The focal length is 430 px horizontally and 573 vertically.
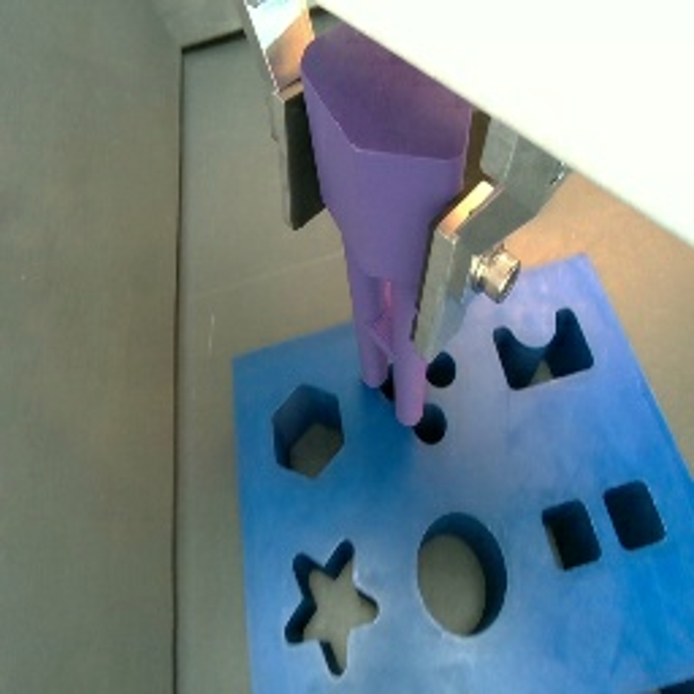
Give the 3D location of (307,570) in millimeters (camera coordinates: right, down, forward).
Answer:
(-19, 99, 252)

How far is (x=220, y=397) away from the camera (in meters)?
0.311

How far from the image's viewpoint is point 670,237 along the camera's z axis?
32.1 cm

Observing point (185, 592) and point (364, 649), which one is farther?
point (185, 592)

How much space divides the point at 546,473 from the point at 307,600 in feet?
0.443

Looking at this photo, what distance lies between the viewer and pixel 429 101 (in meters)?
0.125

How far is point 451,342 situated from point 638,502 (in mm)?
115

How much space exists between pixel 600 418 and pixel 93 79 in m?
0.422

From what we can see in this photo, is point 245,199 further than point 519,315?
Yes

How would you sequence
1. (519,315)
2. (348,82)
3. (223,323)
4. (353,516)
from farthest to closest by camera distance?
(223,323) > (519,315) > (353,516) > (348,82)

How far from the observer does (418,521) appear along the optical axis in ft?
0.715

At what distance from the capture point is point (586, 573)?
0.661 feet

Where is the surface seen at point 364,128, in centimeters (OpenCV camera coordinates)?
(0.7, -4.7, 12.1)

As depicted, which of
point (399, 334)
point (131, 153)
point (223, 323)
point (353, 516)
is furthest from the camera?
point (131, 153)

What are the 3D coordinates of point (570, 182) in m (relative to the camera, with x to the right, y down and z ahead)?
(0.193, -0.104, 0.350)

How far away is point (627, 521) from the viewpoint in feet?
0.761

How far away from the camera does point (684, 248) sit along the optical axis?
0.317 meters

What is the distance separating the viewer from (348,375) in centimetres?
25.2

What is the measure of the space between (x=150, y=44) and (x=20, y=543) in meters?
0.372

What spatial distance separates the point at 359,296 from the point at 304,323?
5.56 inches

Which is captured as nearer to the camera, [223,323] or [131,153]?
[223,323]

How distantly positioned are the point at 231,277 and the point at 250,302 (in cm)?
2.7

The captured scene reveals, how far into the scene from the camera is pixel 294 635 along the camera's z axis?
0.222 meters
